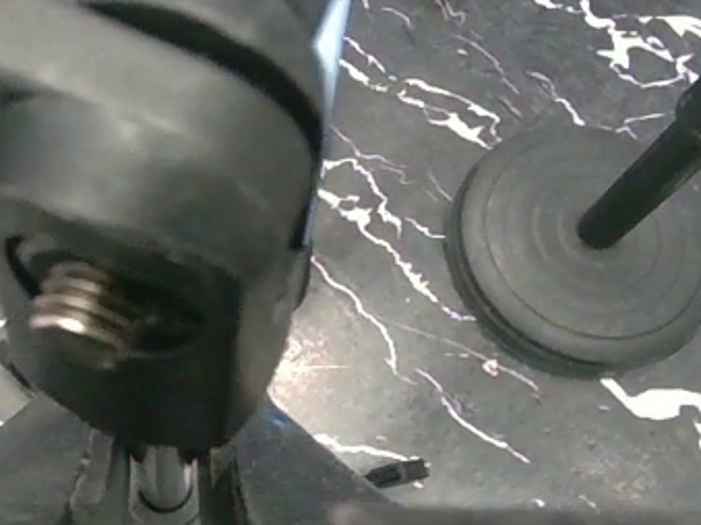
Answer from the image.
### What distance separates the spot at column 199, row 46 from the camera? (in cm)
It's roughly 6.0cm from the lens.

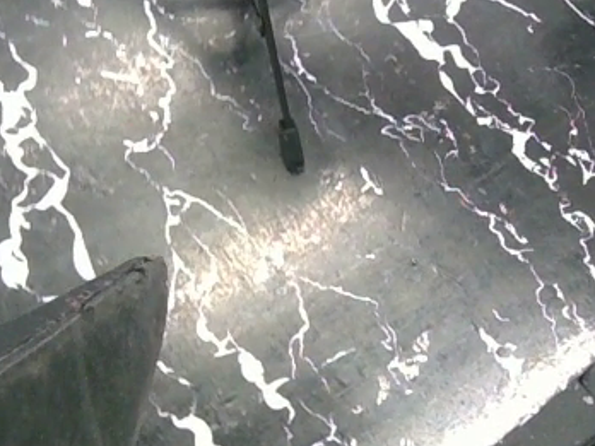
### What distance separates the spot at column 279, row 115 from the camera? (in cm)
It's roughly 35.9cm from the lens.

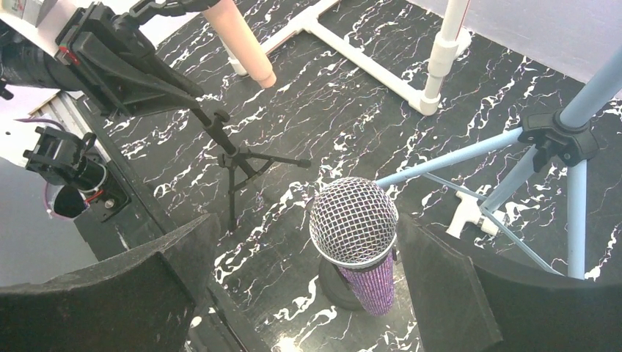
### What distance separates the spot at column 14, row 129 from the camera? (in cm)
It's roughly 50.2cm from the lens.

